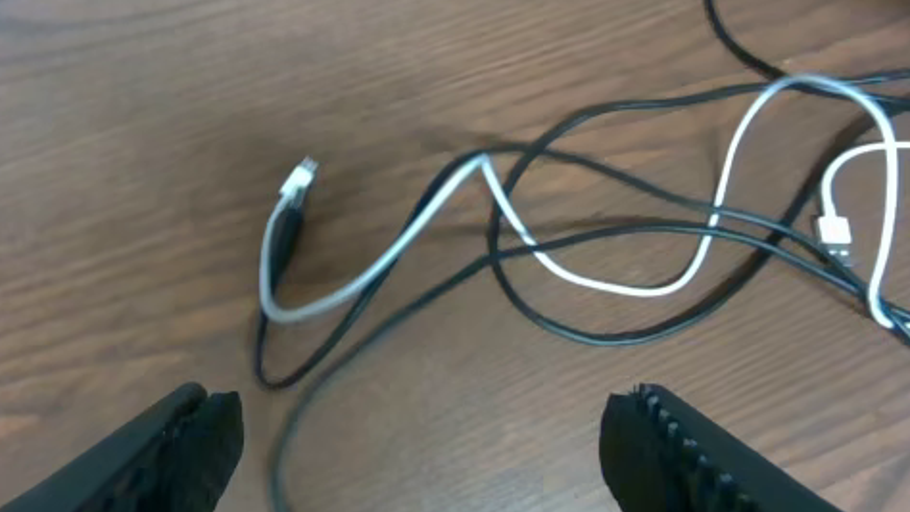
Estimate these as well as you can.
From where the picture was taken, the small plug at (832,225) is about 327 mm away.
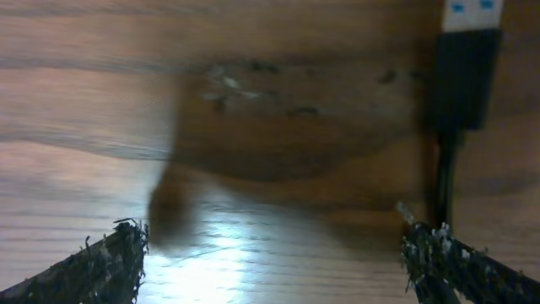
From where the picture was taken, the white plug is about 84 mm away.
